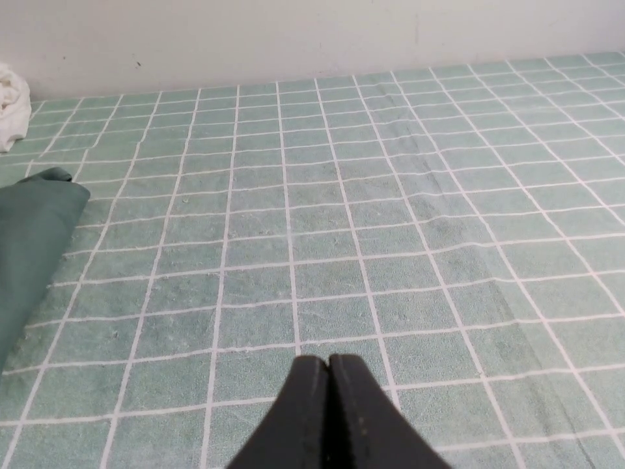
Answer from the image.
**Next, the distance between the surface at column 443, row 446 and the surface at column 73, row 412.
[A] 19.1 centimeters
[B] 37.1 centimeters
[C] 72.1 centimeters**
[A] 19.1 centimeters

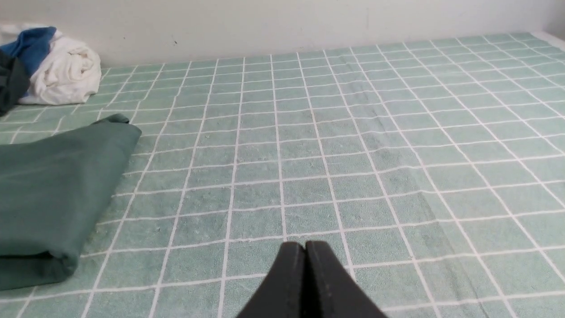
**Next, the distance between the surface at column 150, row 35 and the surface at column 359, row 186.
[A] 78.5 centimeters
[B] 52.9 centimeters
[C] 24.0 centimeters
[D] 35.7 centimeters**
[B] 52.9 centimeters

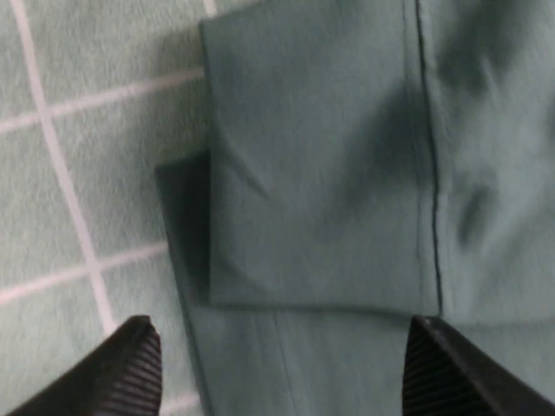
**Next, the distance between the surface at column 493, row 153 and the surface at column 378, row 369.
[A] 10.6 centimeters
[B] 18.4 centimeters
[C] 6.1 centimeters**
[C] 6.1 centimeters

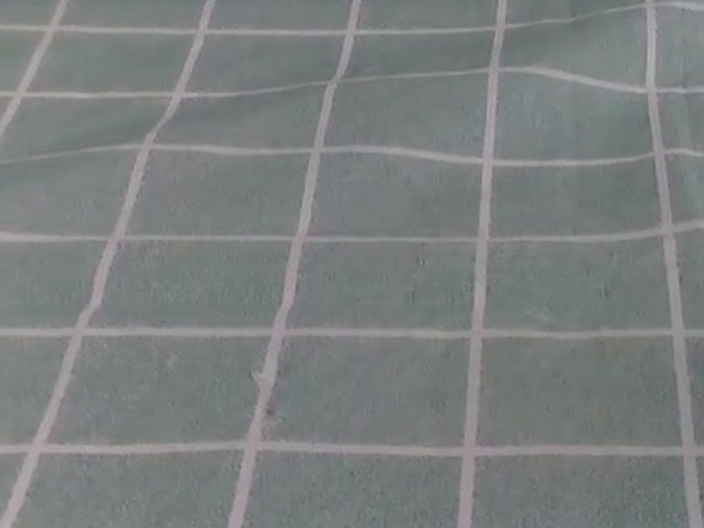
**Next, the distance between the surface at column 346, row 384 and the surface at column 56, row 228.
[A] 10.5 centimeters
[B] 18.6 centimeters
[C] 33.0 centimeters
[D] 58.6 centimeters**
[A] 10.5 centimeters

